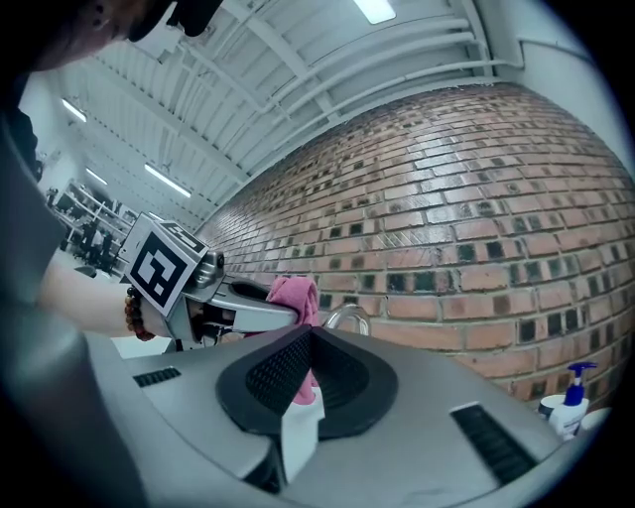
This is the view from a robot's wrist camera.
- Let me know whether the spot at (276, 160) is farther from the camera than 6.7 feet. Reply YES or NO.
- NO
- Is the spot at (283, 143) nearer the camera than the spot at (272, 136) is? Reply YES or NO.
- YES
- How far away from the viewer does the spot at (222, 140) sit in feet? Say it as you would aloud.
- six feet
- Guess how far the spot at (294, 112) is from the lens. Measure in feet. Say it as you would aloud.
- four feet
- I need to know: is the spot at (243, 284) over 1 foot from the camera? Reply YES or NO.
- NO
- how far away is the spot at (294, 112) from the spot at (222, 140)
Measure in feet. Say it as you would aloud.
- four feet
